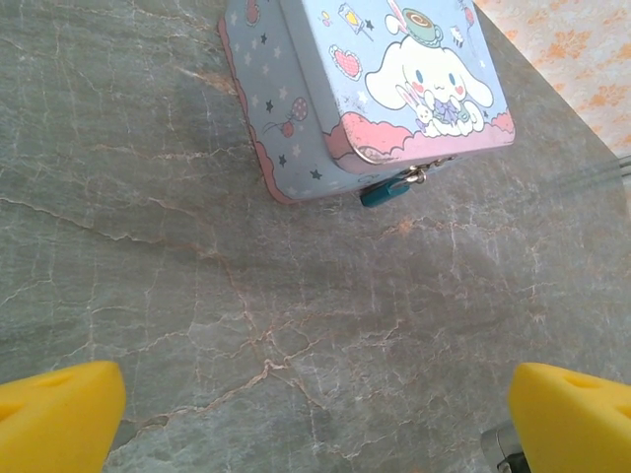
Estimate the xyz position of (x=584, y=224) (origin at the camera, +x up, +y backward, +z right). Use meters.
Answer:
(0.018, -0.525, 0.374)

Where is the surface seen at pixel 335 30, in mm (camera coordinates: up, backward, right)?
(97, -180, 12)

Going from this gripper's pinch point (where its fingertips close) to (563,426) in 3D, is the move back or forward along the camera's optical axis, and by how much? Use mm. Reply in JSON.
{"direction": "back", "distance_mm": 18}

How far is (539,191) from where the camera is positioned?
1.517ft

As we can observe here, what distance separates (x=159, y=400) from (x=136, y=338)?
0.03 metres

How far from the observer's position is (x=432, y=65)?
0.23 m

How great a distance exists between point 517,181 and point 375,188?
0.25 metres

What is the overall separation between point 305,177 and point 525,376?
143 mm

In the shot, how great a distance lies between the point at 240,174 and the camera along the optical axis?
22.0 centimetres

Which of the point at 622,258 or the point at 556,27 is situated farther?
the point at 622,258

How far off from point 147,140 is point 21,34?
66 millimetres

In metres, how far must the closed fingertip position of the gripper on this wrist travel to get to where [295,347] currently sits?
0.13

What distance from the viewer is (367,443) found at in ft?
0.76

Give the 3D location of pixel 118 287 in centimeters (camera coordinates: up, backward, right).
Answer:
(-2.2, -17.1, -8.5)

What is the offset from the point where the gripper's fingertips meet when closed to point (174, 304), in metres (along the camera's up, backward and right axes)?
(0.003, -0.089, -0.066)

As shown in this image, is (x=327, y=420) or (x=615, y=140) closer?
(x=327, y=420)

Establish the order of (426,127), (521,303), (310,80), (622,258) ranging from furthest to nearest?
(622,258), (521,303), (426,127), (310,80)

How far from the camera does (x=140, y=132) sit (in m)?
0.19

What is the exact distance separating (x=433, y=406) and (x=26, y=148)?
28.1 centimetres

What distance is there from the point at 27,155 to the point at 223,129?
0.10 meters

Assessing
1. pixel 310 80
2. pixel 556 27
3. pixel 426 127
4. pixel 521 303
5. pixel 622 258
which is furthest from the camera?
pixel 622 258

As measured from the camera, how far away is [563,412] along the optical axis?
2.96 inches

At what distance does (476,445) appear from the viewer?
0.949ft

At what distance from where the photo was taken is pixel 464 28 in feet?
0.86

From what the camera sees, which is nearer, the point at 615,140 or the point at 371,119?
the point at 371,119

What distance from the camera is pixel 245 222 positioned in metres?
0.22

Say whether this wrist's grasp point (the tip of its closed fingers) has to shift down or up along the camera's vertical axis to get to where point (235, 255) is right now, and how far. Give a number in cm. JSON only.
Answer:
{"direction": "up", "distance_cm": 2.5}
